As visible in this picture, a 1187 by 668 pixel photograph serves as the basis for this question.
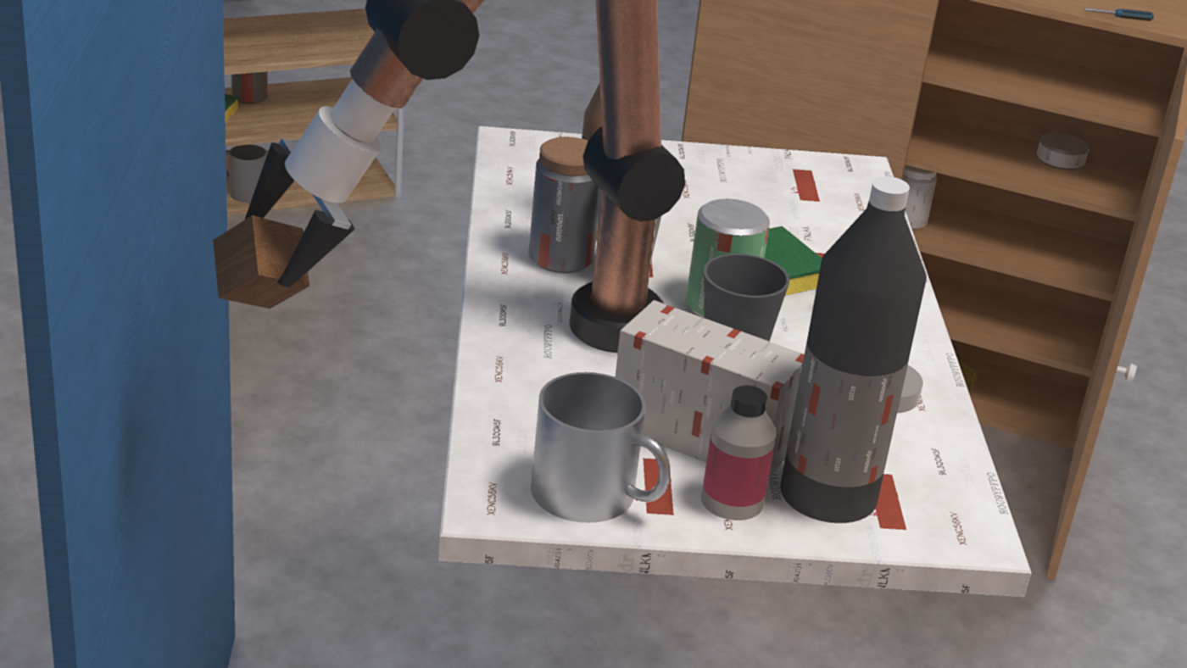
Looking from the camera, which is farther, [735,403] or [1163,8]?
[1163,8]

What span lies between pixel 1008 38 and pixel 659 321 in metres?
1.727

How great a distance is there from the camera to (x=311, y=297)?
135.52 inches

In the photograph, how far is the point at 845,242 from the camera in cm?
145.2

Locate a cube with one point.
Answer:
[256,262]

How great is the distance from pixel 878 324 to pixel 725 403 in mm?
186

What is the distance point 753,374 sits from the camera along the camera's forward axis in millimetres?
1557

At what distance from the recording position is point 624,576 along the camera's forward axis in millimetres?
2814

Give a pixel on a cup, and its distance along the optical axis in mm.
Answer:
[747, 282], 1772 mm

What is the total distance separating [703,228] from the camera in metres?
1.787

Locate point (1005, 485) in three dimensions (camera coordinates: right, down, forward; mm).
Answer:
(725, 266, 3120)

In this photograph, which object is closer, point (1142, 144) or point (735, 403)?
point (735, 403)

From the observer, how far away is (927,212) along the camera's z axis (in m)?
3.189

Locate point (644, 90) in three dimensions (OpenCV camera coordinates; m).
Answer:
(0.047, -0.223, 1.627)

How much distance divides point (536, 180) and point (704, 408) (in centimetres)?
37.8

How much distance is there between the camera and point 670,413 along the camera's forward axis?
1.613 metres

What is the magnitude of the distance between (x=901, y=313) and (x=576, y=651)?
1330 millimetres

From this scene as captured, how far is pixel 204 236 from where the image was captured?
208.3 cm
